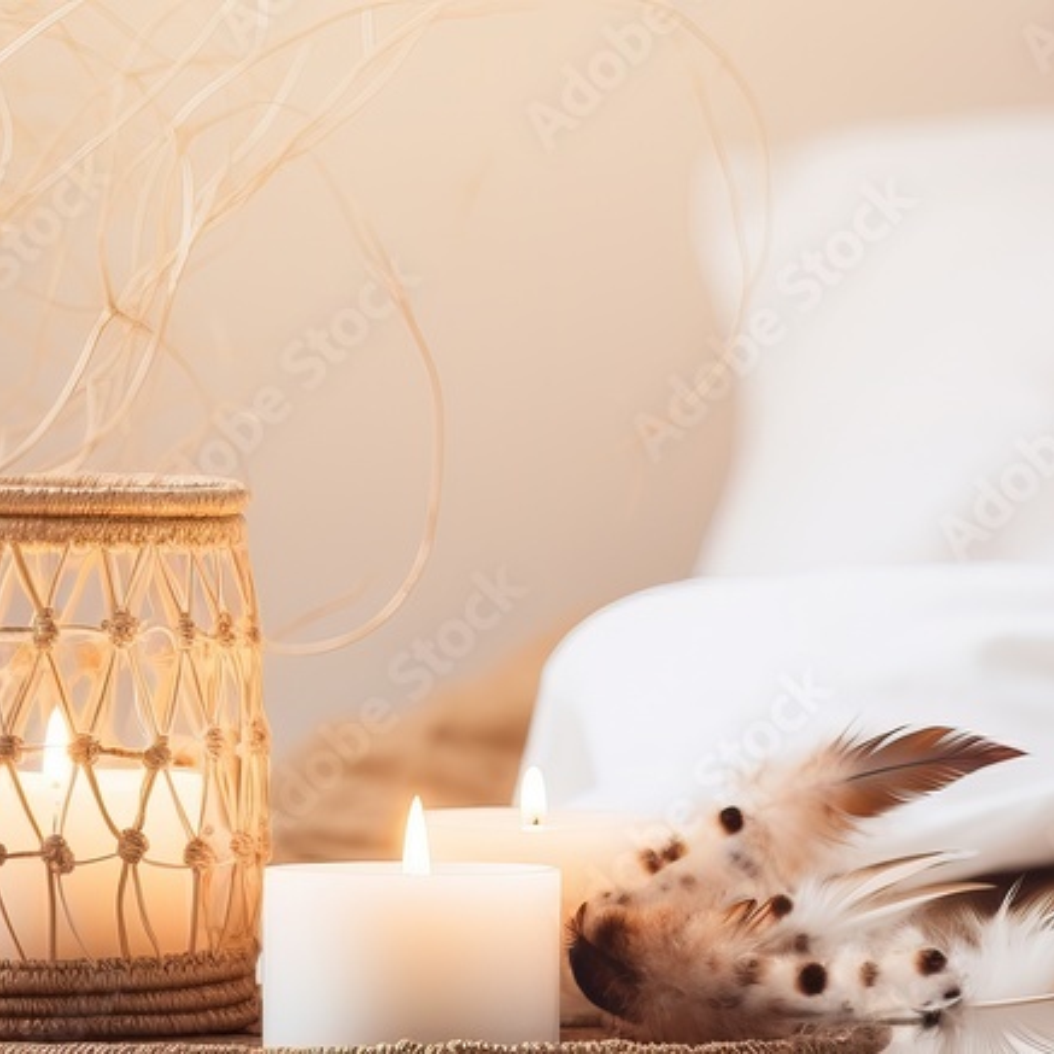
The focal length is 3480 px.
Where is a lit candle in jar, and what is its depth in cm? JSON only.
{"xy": [63, 857], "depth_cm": 90.6}
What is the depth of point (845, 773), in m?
0.90
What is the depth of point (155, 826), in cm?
93.3
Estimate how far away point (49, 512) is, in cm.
89.3
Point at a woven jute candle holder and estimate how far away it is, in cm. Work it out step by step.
Position in the image: (47, 756)
Endpoints: (27, 476), (66, 1040)
Span in the image = √((66 − 27)² + (1040 − 476)²) = 565 px
Real span ≈ 15.0 cm
Depth = focal length × real span ÷ span in the image = 3480 × 15.0 ÷ 565 = 92.4 cm
